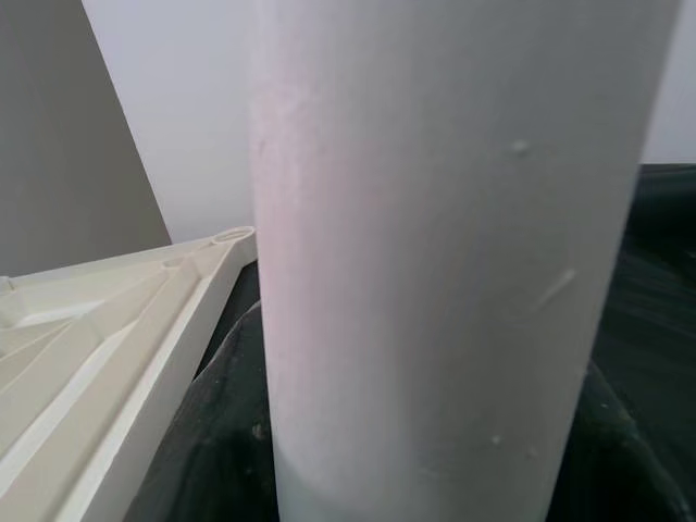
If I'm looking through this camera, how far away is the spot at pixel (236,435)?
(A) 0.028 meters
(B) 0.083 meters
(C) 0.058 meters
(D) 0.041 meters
C
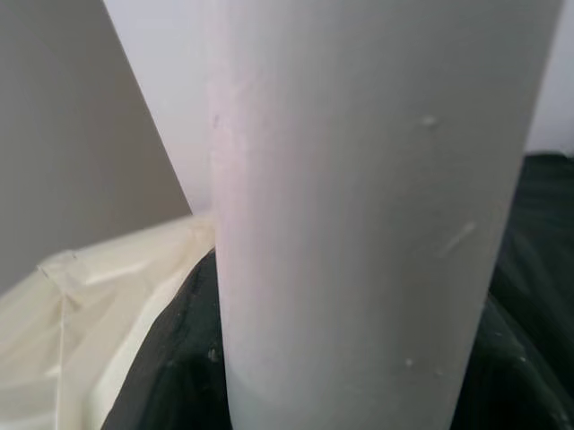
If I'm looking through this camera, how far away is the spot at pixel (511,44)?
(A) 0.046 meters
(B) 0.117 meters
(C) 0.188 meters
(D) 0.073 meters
A
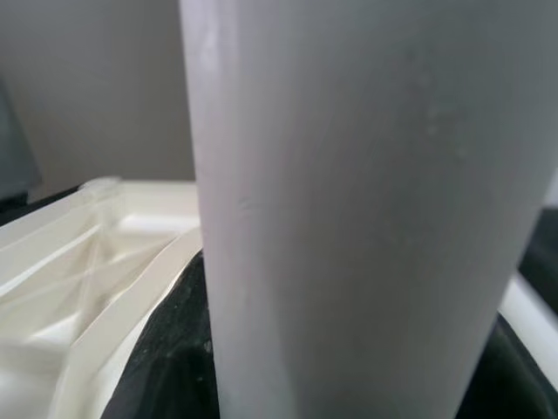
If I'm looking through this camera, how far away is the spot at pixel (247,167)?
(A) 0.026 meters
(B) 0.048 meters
B
